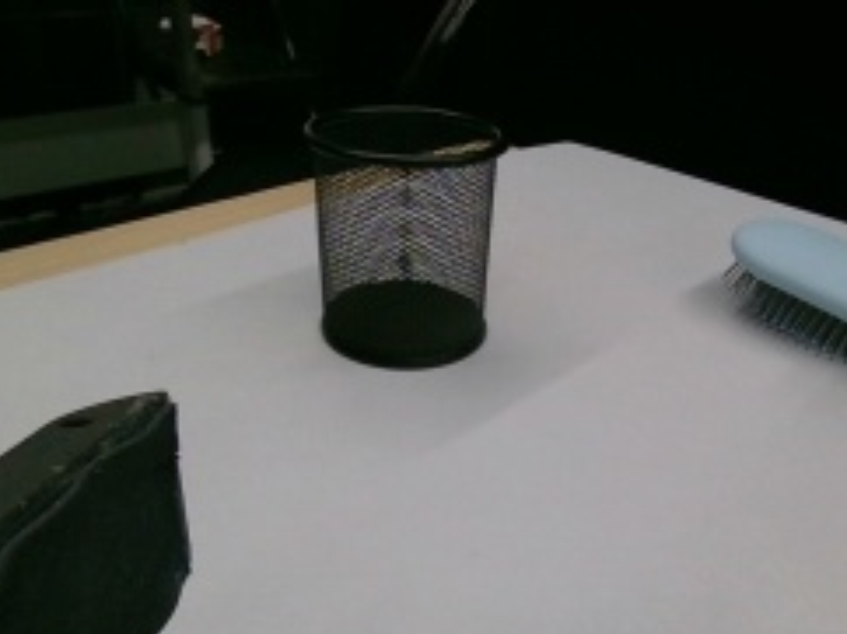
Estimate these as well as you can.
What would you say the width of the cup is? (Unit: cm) 7.5 centimeters
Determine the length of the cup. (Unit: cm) 12.8 centimeters
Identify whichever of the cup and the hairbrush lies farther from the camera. The hairbrush
